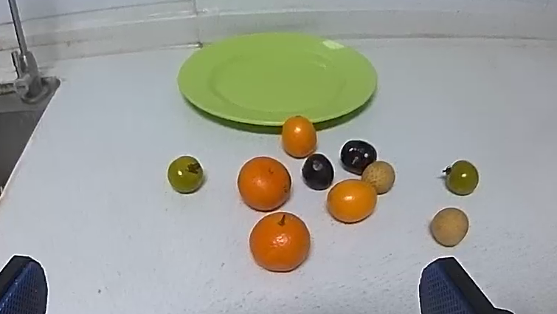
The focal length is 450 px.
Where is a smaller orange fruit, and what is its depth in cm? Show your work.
Position in the image: (281, 241)
Endpoints: (249, 242), (310, 242)
Span in pixels = 310 - 249 = 61 px
True span ~ 3.9 cm
Distance = focal length * true span / span in pixels = 450 * 3.9 / 61 = 28.8 cm
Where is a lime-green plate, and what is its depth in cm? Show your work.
Position in the image: (257, 78)
Endpoints: (178, 80), (376, 80)
Span in pixels = 376 - 178 = 198 px
True span ~ 21.4 cm
Distance = focal length * true span / span in pixels = 450 * 21.4 / 198 = 48.6 cm
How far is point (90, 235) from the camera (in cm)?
32.4
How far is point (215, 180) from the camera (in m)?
0.372
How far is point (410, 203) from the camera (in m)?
0.336
